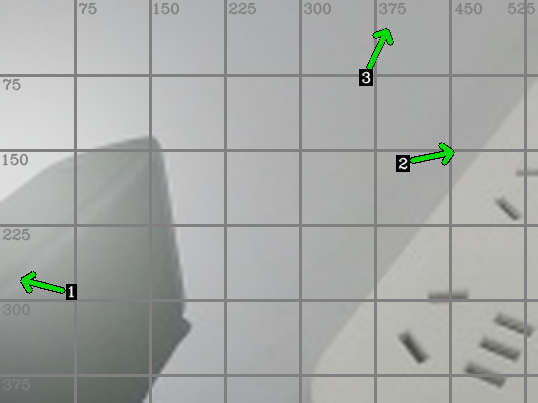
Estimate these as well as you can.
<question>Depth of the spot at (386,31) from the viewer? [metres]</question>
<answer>0.290 m.</answer>
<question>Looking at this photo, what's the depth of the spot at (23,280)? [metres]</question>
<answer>0.074 m.</answer>
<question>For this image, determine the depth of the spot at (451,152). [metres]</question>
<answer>0.233 m.</answer>
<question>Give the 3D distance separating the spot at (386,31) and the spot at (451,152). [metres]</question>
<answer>0.075 m.</answer>
